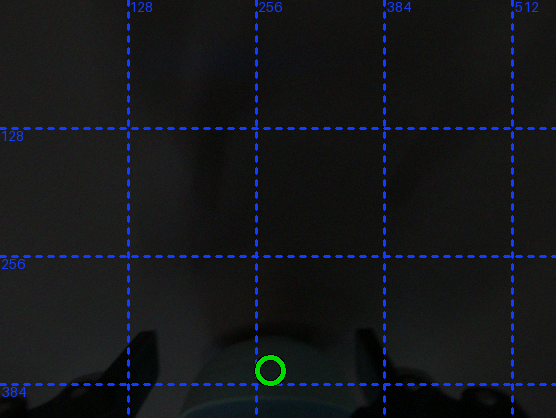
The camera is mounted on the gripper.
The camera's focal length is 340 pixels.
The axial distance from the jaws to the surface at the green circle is 0.9 centimetres.
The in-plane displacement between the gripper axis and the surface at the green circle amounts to 0.6 centimetres right and 2.5 centimetres down.
